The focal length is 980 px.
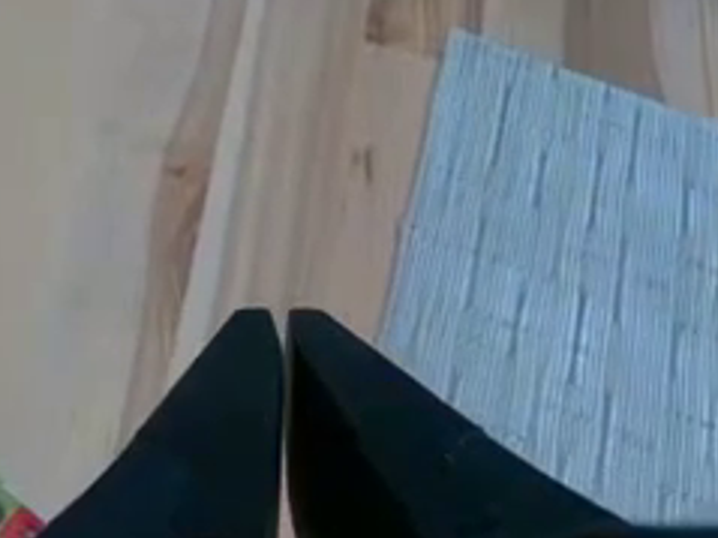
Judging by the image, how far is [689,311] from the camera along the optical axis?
0.352 meters

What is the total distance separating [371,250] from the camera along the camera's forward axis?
32.1cm

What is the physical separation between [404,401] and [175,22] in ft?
0.891

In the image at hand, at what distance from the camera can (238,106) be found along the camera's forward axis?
324 millimetres

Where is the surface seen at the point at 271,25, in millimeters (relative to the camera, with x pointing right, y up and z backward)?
(-31, 86, -341)

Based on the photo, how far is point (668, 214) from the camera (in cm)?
36.5

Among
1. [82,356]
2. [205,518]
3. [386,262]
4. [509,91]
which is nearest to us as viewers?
[205,518]

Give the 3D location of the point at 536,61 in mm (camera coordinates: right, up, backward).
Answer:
(64, 77, -372)

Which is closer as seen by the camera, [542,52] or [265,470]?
[265,470]

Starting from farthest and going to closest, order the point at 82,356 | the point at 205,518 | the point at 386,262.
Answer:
the point at 386,262 > the point at 82,356 > the point at 205,518

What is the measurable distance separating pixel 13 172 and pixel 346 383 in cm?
23.2

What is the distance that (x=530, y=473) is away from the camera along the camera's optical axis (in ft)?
0.237

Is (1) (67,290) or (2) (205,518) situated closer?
(2) (205,518)

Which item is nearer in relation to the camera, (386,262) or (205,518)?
(205,518)

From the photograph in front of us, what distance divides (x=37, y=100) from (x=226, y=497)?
0.263 metres

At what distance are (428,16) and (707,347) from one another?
14.8 centimetres

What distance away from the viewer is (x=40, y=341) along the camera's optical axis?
274 millimetres

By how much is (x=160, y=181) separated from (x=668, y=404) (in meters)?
0.176

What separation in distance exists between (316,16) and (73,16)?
0.287 feet

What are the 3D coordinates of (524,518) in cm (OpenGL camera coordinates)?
(1.0, -1.5, -6.5)

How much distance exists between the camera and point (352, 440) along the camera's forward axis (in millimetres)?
75

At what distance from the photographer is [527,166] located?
353mm

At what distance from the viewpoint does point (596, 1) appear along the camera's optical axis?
0.393 m
